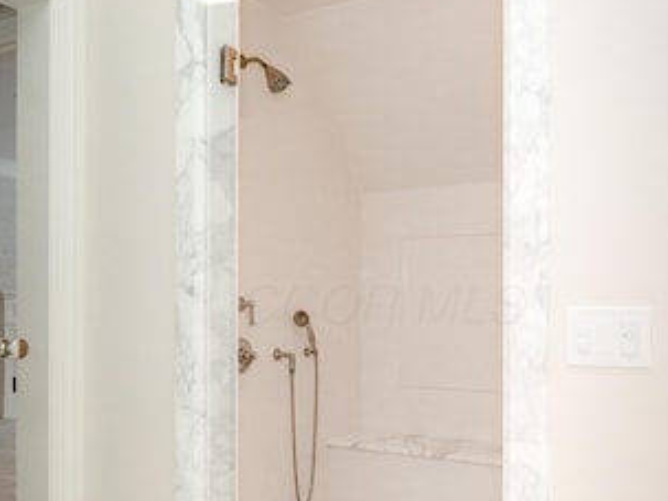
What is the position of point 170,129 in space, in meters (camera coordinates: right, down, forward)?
(-0.46, -0.34, 2.03)

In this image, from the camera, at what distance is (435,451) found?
317 centimetres

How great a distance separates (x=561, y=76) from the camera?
1.46 metres

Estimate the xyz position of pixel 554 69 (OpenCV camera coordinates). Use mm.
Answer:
(477, -385, 1470)

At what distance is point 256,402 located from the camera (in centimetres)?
312

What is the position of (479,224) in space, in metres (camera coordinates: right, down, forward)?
(0.75, -0.13, 3.49)

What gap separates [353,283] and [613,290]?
8.12ft

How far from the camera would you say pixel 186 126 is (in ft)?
6.67

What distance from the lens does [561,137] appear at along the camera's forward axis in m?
1.45

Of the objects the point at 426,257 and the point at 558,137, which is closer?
the point at 558,137

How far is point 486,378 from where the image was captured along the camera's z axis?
135 inches

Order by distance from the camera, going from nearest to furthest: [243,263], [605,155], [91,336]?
[605,155], [91,336], [243,263]

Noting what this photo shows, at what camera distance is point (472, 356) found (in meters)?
3.48

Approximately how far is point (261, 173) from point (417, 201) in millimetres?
920

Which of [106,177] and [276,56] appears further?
[276,56]

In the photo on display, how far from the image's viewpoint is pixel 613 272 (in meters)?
1.38

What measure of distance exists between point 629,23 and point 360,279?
2.56 metres

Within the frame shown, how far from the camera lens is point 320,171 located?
11.8ft

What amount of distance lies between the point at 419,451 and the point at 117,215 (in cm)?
195

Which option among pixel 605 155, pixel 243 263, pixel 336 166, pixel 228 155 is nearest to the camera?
pixel 605 155

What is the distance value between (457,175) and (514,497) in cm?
230

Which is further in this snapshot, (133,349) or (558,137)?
(133,349)

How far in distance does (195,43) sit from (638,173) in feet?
4.26
